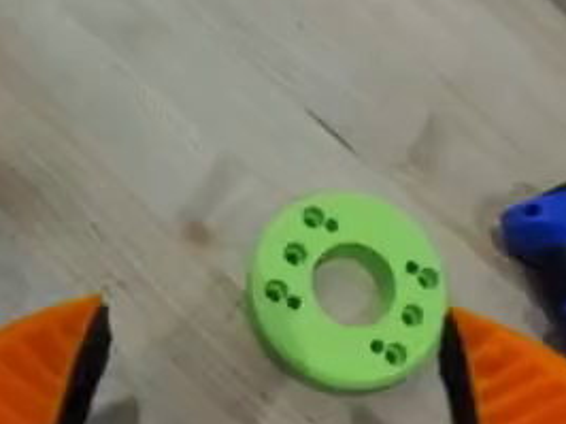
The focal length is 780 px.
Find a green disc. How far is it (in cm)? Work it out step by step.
Position in the image: (352, 359)
Opposite edges: (247, 292), (445, 292)
Apparent span = 445 - 247 = 198 px
Actual span: about 8.7 cm
Distance from the camera = focal length * actual span / apparent span = 780 * 8.7 / 198 = 34.3 cm
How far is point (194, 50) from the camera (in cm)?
37.5
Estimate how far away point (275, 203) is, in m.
0.360
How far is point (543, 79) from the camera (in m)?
0.407
